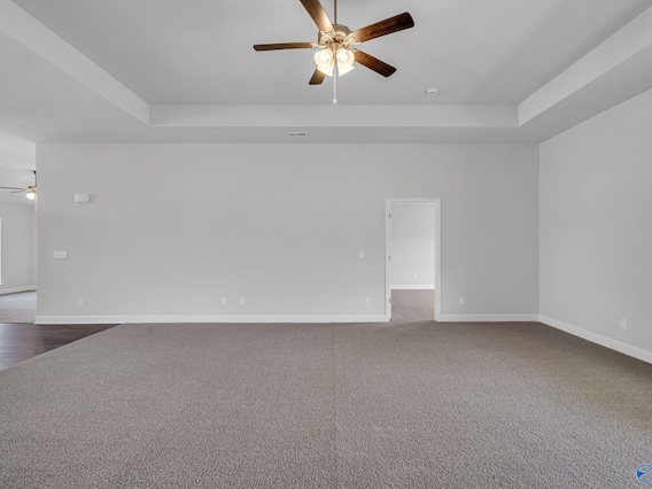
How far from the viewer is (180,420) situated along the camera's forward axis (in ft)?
7.60

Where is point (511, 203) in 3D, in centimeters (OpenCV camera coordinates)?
(288, -63, 498)

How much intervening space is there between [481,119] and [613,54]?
5.21 feet

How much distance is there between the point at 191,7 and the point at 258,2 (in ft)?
1.76

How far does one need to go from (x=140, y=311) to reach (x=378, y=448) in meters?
4.51

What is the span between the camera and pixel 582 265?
4.10m

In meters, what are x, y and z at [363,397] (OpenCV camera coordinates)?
(0.30, 1.21, 2.59)

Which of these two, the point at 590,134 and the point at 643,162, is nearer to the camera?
the point at 643,162

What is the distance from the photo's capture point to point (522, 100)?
4098 mm

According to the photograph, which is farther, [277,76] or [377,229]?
[377,229]

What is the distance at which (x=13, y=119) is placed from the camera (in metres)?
4.34

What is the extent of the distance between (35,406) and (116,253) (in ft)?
10.0

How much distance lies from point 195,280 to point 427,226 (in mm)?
6358

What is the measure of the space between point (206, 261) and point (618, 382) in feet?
16.7

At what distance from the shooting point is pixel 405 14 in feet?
6.63

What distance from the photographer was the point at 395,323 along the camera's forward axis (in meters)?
5.00

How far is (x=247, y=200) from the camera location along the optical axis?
16.9ft

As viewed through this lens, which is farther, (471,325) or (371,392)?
(471,325)

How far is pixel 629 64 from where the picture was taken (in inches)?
107

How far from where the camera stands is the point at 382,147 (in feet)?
16.6

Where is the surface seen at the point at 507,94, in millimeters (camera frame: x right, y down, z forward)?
(2237, -1838, 3945)

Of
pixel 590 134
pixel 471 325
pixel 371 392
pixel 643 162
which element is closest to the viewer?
pixel 371 392

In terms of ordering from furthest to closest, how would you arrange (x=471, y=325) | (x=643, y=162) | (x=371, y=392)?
1. (x=471, y=325)
2. (x=643, y=162)
3. (x=371, y=392)
